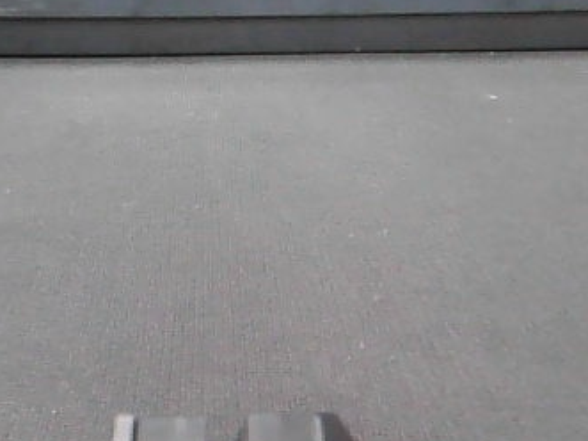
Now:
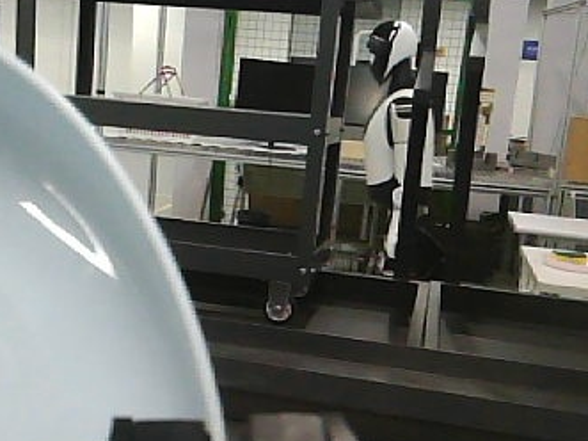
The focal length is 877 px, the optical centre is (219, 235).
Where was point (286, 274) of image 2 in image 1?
out of view
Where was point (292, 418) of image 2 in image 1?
on the gripper
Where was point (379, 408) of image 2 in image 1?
[179, 14]
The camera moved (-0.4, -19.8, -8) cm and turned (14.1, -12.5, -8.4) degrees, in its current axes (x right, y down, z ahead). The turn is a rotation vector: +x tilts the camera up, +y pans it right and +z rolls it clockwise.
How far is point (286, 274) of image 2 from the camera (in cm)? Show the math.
Match in image 1: out of view, so can't triangulate
Estimated depth ≈ 182.6 cm
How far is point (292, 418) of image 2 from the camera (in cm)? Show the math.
Match in image 1: it moves with the camera, so can't triangulate
Estimated depth ≈ 10.8 cm
